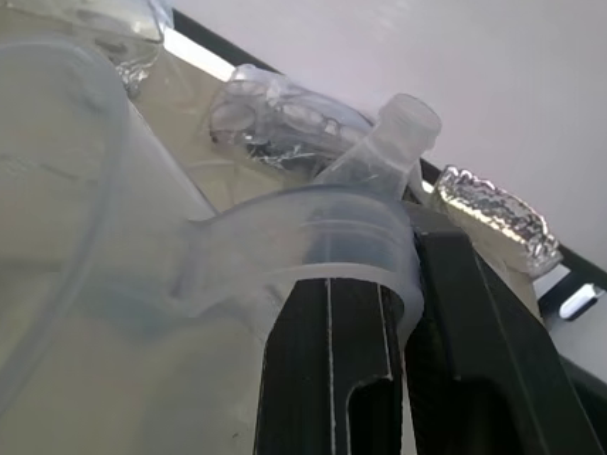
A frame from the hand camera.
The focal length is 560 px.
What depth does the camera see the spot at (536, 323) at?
The camera is 6.7 cm from the spot at (536, 323).
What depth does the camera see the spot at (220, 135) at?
The camera is 53.4 cm from the spot at (220, 135).
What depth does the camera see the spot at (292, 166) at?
The camera is 54.4 cm from the spot at (292, 166).
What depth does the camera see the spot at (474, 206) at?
The camera is 57.1 cm from the spot at (474, 206).
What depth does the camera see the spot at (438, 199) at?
The camera is 56.2 cm from the spot at (438, 199).
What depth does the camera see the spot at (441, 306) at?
The camera is 6.7 cm from the spot at (441, 306).
